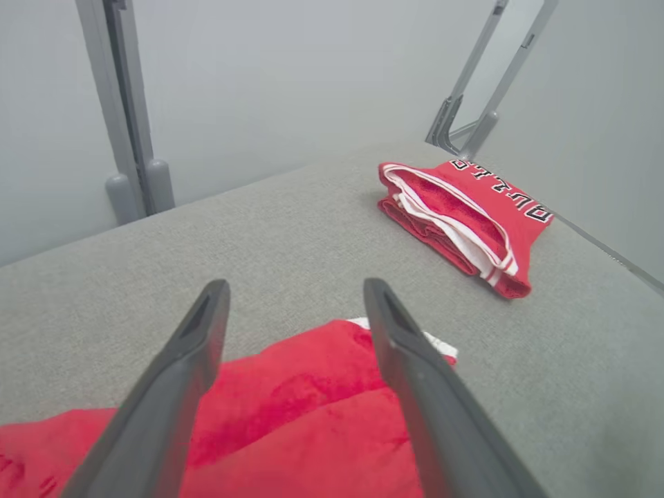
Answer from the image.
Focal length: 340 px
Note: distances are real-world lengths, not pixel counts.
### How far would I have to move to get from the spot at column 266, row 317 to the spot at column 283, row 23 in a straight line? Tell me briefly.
About 53.7cm.

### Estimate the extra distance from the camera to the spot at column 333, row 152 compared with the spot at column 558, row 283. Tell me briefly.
Around 52.7cm deeper.

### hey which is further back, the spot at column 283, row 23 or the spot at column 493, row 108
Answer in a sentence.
The farther one is the spot at column 493, row 108.

